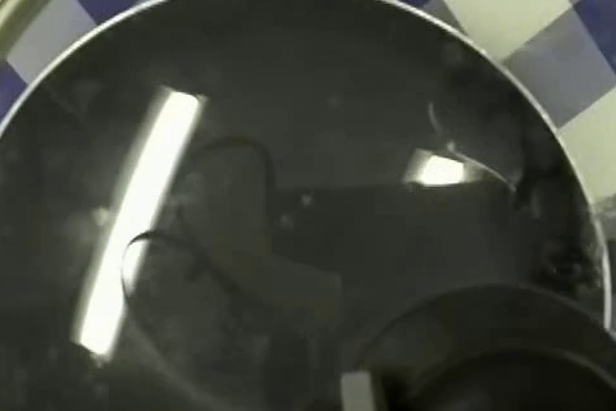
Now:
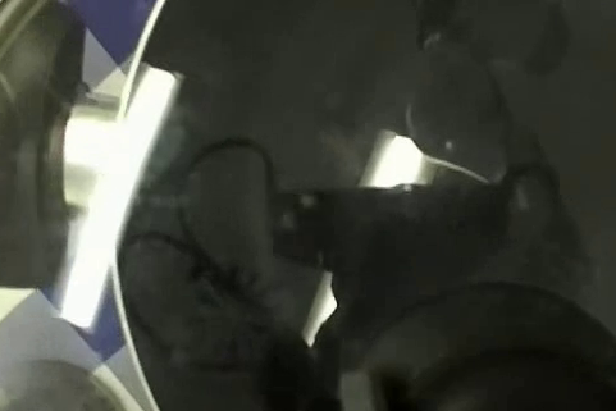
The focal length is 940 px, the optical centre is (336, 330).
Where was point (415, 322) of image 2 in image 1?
moved
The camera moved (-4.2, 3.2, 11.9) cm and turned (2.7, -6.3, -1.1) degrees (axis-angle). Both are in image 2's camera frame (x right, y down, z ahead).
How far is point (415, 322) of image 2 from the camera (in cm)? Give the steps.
Match in image 1: it moved, so can't triangulate
Estimated depth: about 17.2 cm
